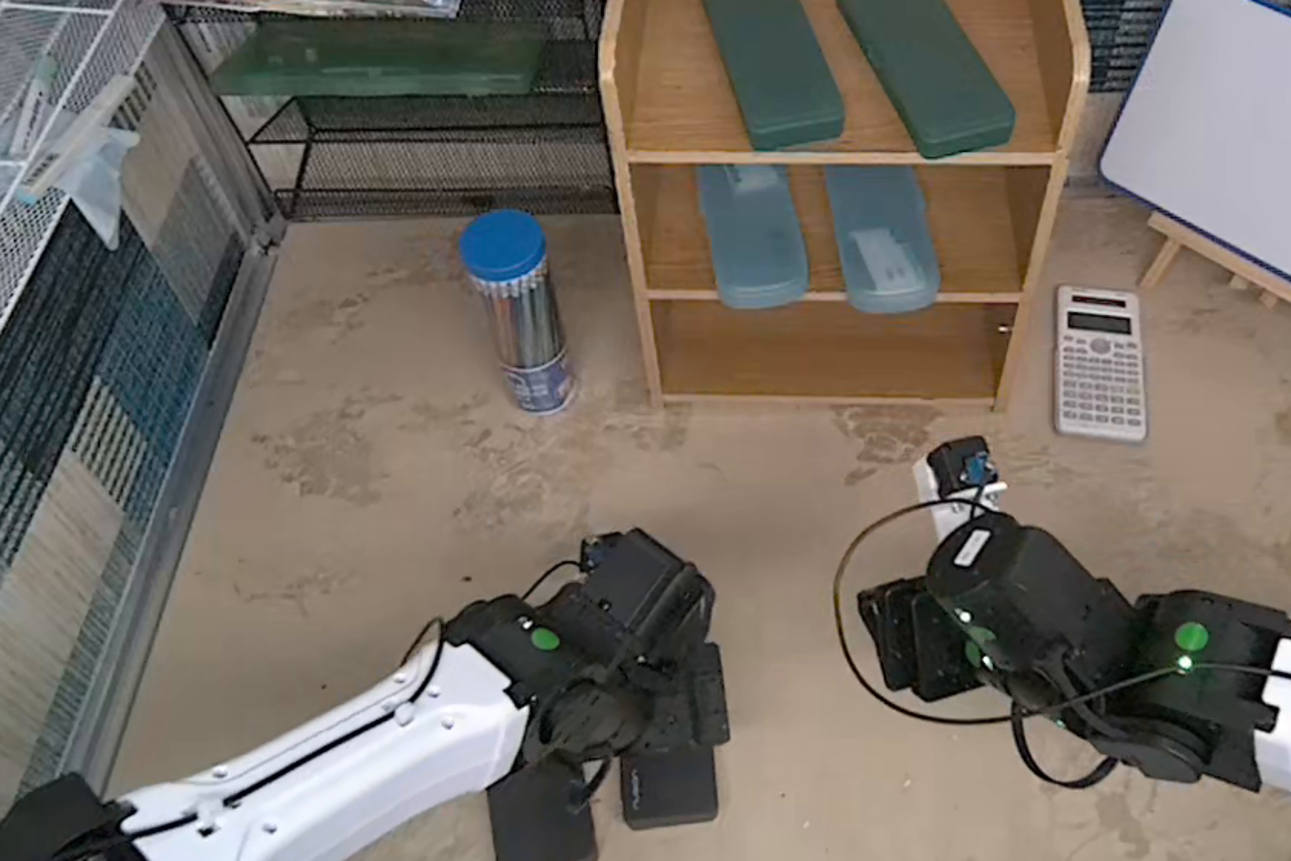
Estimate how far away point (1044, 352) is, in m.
1.095
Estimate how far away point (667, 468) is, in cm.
103.3
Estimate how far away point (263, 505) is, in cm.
101.8
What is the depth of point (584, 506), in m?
1.012
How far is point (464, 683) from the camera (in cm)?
57.2
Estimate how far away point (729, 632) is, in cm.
92.8
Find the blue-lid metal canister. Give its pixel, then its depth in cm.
(503, 254), 92.0 cm
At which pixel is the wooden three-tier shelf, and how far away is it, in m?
(847, 86), 0.855 m
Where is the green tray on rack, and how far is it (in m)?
(277, 53), 1.012 m
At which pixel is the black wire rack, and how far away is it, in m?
(314, 154), 1.186 m
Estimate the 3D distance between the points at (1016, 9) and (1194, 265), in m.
0.325
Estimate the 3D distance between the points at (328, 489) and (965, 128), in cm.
63.0
